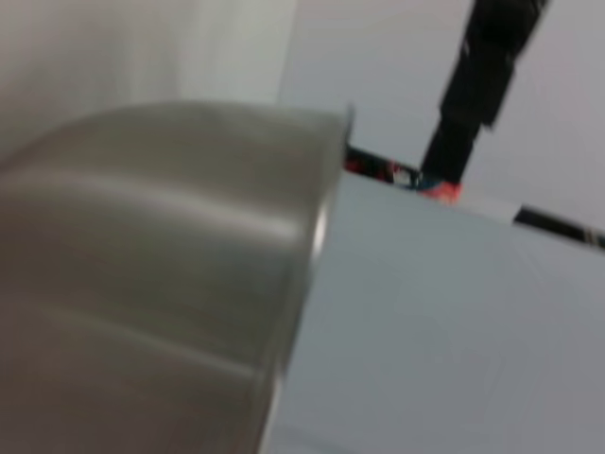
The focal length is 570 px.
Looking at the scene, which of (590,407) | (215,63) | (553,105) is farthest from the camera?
(553,105)

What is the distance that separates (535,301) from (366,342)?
23.2 cm

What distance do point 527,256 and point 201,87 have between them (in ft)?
1.583

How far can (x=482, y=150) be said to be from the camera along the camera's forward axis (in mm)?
762

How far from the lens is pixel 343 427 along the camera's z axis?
1.659 feet

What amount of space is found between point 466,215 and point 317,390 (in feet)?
1.202

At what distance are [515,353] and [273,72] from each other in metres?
0.420

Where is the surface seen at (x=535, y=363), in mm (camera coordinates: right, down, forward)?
(237, 142, 606)

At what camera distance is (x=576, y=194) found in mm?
764

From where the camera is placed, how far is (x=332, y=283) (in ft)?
2.073

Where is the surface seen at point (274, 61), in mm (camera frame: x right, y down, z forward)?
(-40, -195, 673)

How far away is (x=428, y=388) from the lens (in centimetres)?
55.6

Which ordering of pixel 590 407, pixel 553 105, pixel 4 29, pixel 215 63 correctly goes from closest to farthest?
pixel 4 29 → pixel 215 63 → pixel 590 407 → pixel 553 105

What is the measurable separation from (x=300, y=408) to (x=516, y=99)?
0.460 m

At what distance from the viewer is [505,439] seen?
531 millimetres

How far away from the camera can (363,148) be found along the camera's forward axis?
0.800 m

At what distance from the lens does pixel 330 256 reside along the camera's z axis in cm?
66.2

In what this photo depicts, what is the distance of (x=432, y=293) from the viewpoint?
65.2 centimetres

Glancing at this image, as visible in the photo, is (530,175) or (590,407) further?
(530,175)

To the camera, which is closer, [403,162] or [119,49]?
[119,49]

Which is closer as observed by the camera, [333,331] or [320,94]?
[333,331]

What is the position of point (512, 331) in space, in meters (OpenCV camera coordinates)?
(0.224, 0.114, 0.634)

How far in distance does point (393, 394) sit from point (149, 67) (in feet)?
1.195
